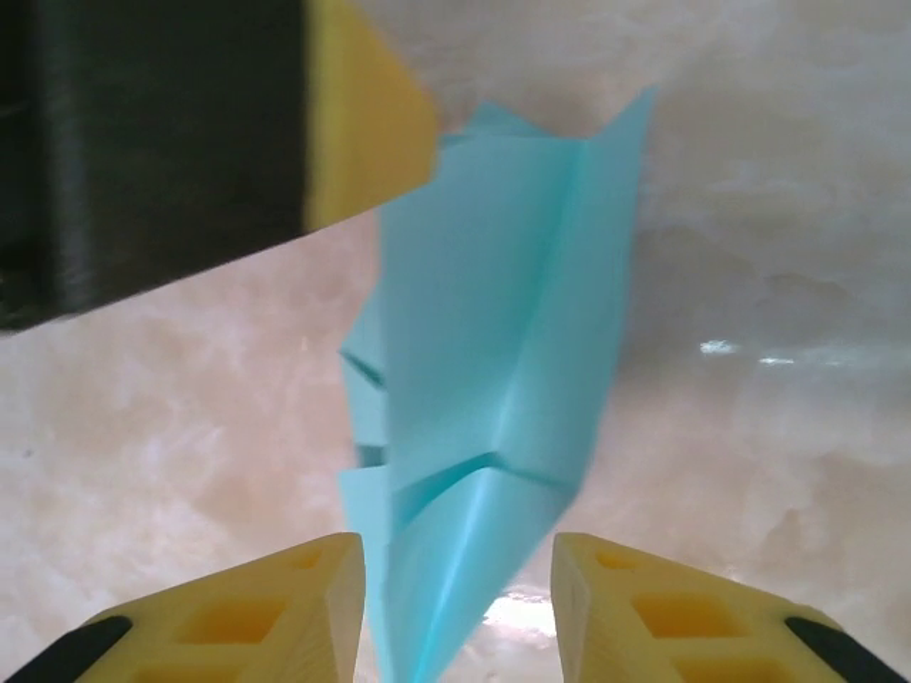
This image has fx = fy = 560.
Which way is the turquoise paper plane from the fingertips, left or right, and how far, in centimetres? 0.7 right
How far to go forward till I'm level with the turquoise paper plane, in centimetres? 8.9
